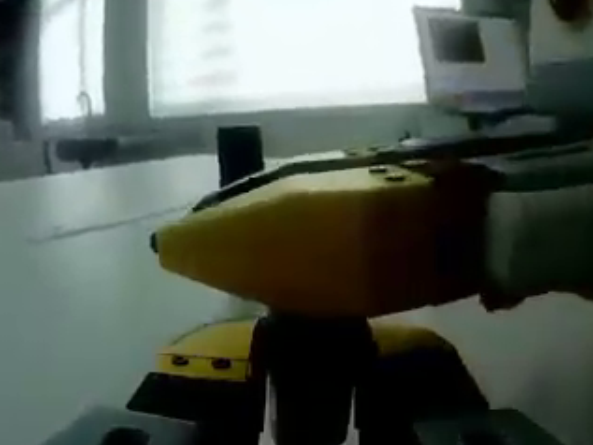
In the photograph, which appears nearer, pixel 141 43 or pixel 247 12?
pixel 247 12

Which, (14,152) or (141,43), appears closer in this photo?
(14,152)

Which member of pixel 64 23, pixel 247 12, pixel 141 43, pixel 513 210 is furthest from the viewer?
pixel 64 23

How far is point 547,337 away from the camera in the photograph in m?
0.199

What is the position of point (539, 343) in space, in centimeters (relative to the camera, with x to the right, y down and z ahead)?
(14.1, 7.8, 19.6)

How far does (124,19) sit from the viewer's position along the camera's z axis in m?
2.210

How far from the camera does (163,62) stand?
6.654ft

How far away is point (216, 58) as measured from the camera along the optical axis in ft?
5.806

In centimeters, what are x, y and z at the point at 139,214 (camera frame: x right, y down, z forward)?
(-23.4, -0.7, 56.1)

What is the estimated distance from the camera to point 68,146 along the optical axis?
7.204 feet

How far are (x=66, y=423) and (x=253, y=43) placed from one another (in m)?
1.706

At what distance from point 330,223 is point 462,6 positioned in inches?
49.14

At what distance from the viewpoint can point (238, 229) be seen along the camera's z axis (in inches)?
2.88

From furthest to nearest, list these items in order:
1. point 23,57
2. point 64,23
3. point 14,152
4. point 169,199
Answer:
1. point 23,57
2. point 64,23
3. point 14,152
4. point 169,199

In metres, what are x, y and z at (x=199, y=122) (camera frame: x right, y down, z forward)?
(-0.500, -0.503, 1.938)

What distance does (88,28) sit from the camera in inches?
100.12

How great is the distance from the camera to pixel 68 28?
277.5 centimetres

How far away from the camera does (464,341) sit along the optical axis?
0.216 meters

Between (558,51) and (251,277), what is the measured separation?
0.404 feet

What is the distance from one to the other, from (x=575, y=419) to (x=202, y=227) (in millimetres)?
180

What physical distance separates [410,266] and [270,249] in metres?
0.026

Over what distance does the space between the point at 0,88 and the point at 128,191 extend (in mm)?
5143

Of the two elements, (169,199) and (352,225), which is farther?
(169,199)
